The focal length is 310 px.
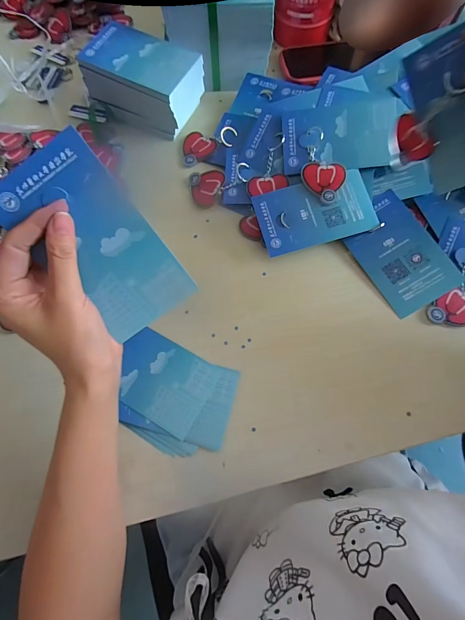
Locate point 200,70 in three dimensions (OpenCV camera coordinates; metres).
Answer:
(-0.042, -0.309, 0.402)

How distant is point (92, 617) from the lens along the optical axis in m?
0.24

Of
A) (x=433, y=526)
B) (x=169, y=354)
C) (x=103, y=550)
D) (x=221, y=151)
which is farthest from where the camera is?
(x=221, y=151)

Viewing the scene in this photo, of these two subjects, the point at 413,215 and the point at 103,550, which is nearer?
the point at 103,550

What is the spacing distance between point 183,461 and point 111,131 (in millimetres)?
439

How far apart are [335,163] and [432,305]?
200 mm

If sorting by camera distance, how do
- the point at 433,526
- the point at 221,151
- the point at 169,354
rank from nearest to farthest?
the point at 433,526
the point at 169,354
the point at 221,151

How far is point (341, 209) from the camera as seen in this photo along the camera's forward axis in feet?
1.21

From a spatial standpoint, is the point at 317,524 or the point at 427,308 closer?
the point at 317,524

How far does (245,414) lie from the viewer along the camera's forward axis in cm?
31.8

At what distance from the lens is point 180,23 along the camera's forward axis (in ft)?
1.28

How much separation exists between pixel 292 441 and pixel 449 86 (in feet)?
1.19

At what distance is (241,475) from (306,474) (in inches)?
2.41

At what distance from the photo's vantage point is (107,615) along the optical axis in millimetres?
251

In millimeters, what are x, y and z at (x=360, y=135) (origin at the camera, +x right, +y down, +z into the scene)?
(154, -210, 374)

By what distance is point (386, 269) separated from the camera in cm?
35.5

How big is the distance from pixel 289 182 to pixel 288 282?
0.423ft

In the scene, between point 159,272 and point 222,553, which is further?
point 222,553

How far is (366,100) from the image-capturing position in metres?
0.39

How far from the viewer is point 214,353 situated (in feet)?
1.11

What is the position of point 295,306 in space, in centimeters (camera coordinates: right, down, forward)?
(7.0, -0.4, 35.1)

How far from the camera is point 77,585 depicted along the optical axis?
0.781 feet
